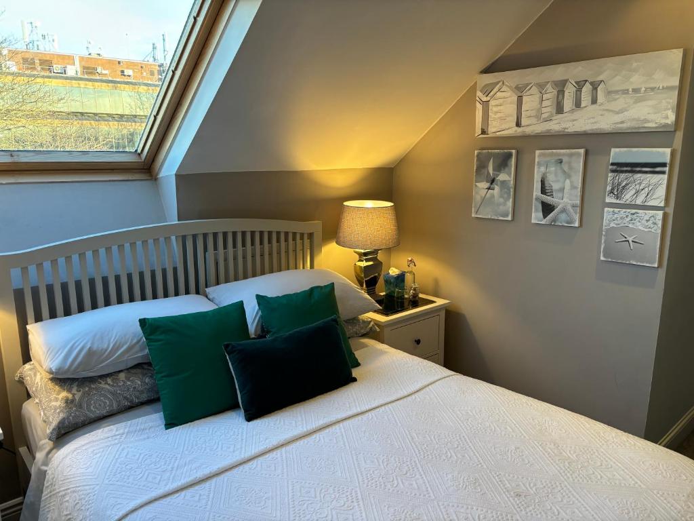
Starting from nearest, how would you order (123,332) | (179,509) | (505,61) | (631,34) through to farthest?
(179,509) < (123,332) < (631,34) < (505,61)

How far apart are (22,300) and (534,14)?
259cm

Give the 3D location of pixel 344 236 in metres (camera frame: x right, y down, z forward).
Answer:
(-0.01, -0.13, 2.91)

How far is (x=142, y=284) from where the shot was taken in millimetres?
2455

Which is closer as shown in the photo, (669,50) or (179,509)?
(179,509)

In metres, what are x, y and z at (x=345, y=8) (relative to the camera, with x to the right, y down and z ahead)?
(-0.01, -0.94, 1.99)

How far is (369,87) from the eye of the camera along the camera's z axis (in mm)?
2521

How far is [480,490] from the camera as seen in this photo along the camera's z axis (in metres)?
1.45

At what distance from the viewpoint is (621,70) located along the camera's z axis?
2295 millimetres

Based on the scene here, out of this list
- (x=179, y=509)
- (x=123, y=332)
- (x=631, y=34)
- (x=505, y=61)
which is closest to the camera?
(x=179, y=509)

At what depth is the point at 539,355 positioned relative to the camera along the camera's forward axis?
9.28ft

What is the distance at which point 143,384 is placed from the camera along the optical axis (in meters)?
1.90

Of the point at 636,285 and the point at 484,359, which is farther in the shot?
the point at 484,359

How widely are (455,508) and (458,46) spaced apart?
2.02 metres

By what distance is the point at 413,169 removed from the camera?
128 inches

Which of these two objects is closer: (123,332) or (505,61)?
(123,332)

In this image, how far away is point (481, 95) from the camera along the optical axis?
281 centimetres

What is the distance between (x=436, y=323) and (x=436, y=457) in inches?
59.3

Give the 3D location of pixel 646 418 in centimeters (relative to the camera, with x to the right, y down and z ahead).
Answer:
(139, 73, 247)

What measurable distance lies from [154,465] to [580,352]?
206 cm

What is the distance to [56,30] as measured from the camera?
1.98 metres

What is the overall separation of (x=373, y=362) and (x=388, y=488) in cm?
85

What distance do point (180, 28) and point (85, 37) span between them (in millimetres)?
357
